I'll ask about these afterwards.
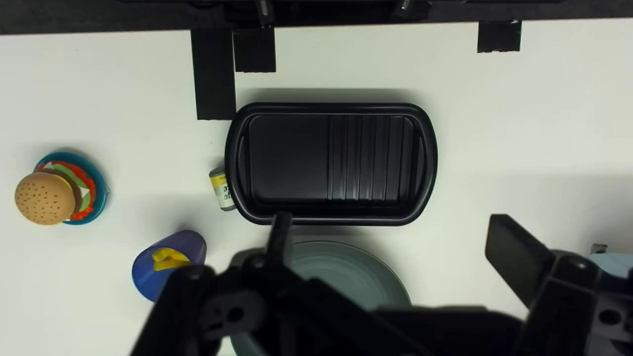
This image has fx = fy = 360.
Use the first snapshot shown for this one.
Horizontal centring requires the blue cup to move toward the right.
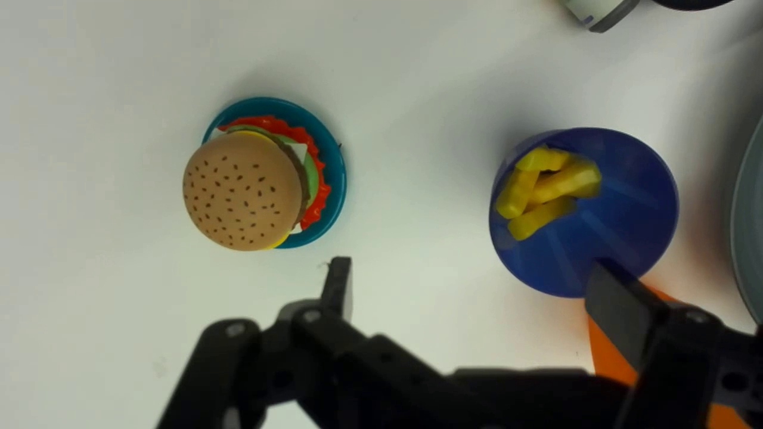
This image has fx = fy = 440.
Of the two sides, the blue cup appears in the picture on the right.
